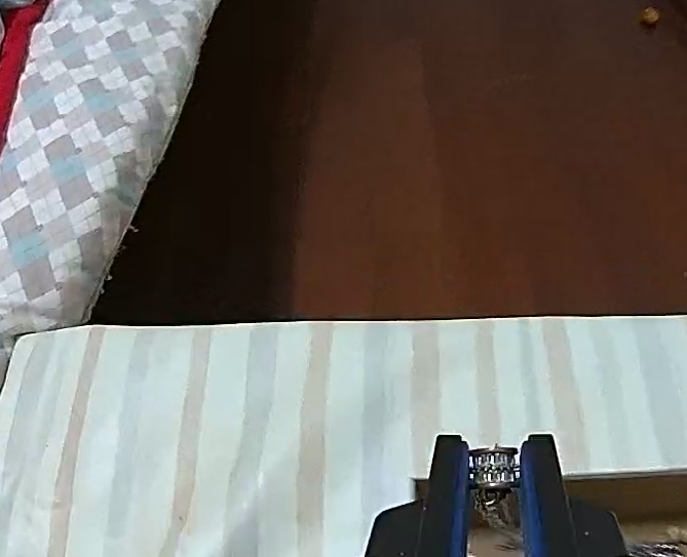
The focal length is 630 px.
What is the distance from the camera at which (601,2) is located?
59.22 inches

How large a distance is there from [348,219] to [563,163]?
418mm

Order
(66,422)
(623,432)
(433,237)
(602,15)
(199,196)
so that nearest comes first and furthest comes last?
(623,432) < (66,422) < (433,237) < (199,196) < (602,15)

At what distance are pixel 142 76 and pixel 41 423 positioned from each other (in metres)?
0.381

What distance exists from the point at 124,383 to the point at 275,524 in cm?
14.0

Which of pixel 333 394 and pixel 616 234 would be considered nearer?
pixel 333 394

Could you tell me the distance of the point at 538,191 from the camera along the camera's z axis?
1.074 meters

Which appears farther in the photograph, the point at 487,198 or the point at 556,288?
the point at 487,198

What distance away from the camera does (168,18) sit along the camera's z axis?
68.6 centimetres

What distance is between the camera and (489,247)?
1001 mm

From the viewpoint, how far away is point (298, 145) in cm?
120.1

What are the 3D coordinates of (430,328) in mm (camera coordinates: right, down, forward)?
(54, 31, 388)

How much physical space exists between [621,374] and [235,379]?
0.237 meters

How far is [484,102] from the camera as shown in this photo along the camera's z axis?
124.5 cm

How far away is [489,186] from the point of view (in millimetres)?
1091

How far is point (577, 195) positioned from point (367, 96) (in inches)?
19.35

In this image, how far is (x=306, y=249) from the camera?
3.398ft

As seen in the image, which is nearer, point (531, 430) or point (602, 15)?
point (531, 430)

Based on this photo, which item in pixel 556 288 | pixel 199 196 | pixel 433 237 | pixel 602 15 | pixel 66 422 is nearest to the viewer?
pixel 66 422

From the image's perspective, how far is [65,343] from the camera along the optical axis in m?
0.413

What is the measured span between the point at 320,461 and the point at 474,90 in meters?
1.091

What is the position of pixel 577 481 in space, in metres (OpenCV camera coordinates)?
(0.101, 0.091, 0.254)

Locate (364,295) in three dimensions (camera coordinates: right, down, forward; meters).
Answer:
(0.031, 0.027, 0.966)
